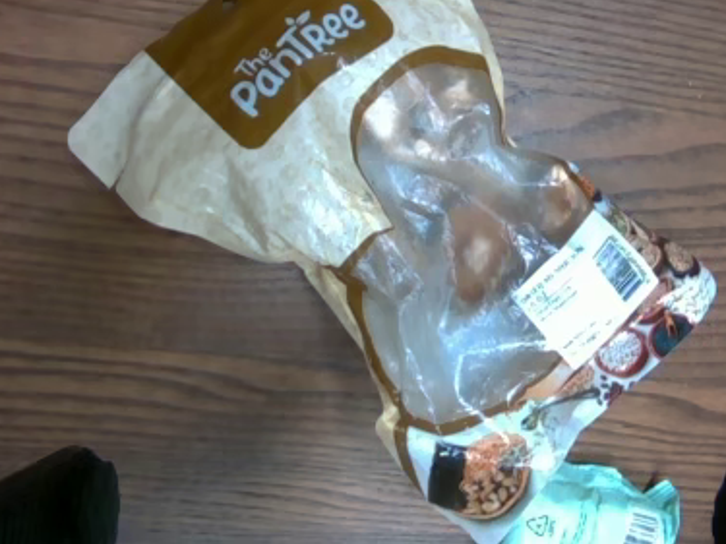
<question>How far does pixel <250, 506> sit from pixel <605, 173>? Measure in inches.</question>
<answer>Around 8.0 in, point to point.</answer>
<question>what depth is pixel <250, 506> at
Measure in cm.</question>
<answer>Roughly 26.1 cm from the viewpoint.</answer>
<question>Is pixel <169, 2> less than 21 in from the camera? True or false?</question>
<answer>true</answer>
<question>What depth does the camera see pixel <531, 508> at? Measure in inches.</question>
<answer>The depth is 9.8 in.</answer>
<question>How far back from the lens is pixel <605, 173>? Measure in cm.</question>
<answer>Approximately 26.3 cm.</answer>
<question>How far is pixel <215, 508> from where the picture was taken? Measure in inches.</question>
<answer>Somewhere near 10.2 in.</answer>
